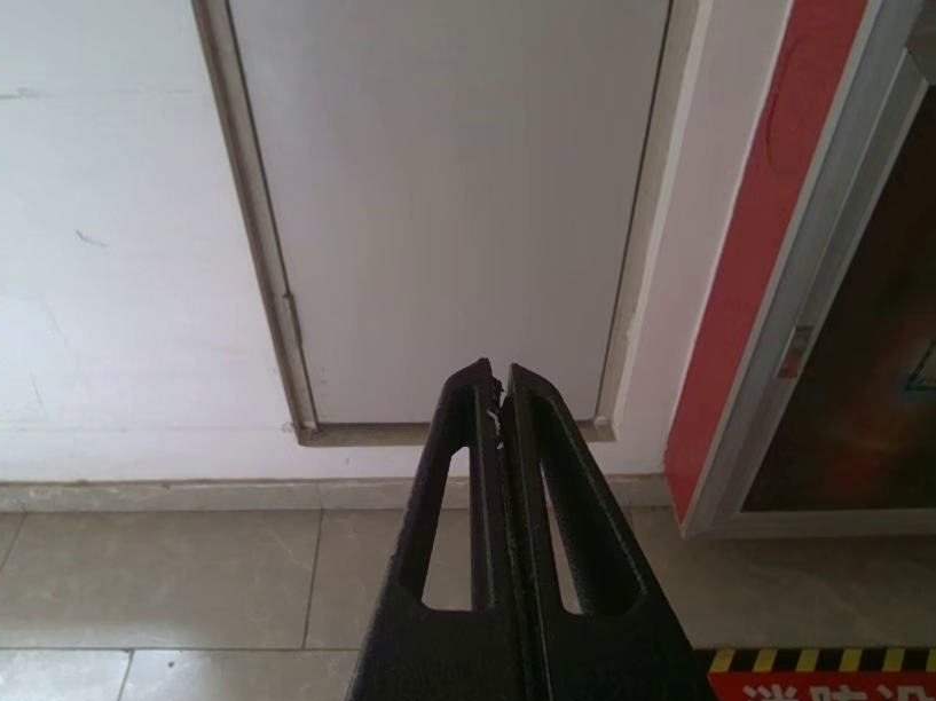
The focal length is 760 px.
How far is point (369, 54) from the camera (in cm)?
88.2
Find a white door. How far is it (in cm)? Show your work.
Position in the image: (441, 206)
Endpoints: (274, 215), (630, 215)
Span in pixels = 630 - 274 = 356 px
True span ≈ 48.8 cm
Depth = focal length · true span / span in pixels = 760 · 48.8 / 356 = 104.2 cm
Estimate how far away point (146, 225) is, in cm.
102.1
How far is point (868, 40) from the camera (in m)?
0.660
